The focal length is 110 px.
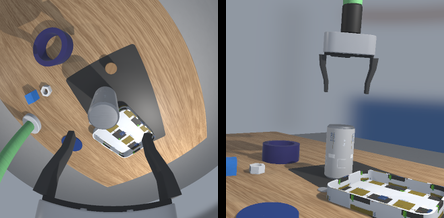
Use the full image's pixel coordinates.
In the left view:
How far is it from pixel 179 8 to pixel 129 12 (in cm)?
106.5

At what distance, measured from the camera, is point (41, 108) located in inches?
13.70

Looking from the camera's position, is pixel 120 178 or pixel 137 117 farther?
pixel 120 178

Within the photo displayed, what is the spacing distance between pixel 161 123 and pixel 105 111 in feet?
0.863

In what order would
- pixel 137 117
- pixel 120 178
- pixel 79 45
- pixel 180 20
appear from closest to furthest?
pixel 79 45
pixel 137 117
pixel 120 178
pixel 180 20

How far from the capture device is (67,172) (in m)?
1.716

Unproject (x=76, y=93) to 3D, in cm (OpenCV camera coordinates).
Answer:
(-10.1, -4.7, 32.4)

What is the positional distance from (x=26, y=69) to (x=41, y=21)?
166 mm

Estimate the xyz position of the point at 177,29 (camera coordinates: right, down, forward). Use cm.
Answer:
(21.1, -24.3, 22.5)

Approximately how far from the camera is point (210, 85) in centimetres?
95.2

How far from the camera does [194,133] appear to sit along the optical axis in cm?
40.7

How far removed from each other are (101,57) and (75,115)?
208mm

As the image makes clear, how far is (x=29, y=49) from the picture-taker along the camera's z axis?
0.251 meters

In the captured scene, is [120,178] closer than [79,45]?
No

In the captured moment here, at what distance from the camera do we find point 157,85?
0.311 metres

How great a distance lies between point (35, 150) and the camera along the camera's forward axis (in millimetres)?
1456

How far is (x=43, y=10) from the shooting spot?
0.636ft
